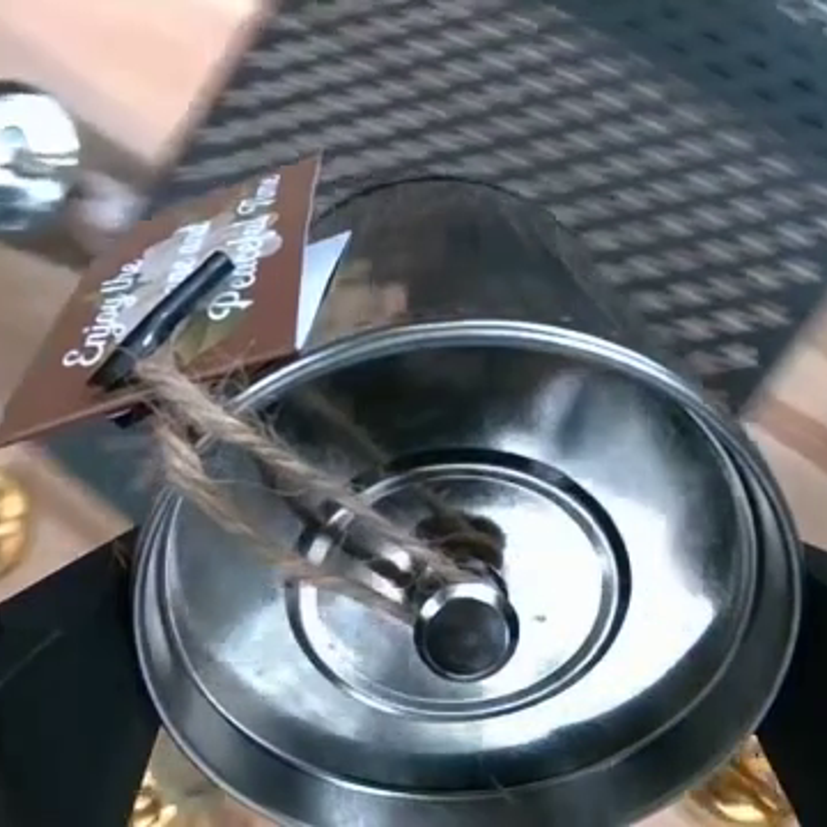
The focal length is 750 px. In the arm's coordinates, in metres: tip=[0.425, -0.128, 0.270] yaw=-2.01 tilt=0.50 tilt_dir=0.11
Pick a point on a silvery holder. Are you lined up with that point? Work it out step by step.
Silvery holder: at (449, 593)
Going straight down, the gripper lands at: (455, 544)
Error right in the picture ≈ 0.005 m
Error up in the picture ≈ -0.002 m
Picture right, in the arm's axes = (cos(yaw), sin(yaw)) = (cos(-2.01), sin(-2.01)) = (-0.425, -0.905)
Picture up, in the arm's axes = (-sin(yaw), cos(yaw)) = (0.905, -0.425)
Move = error right × picture right + error up × picture up = 0.005 × (-0.425, -0.905) + (-0.002) × (0.905, -0.425) = (-0.004, -0.004) m
Goal = tip + move = (0.425, -0.128) + (-0.004, -0.004) = (0.421, -0.132) m
Distance to move = √((-0.004)² + (-0.004)²) = 0.006 m
Lined up (within 0.02 m)? 0.006 < 0.02, so yes
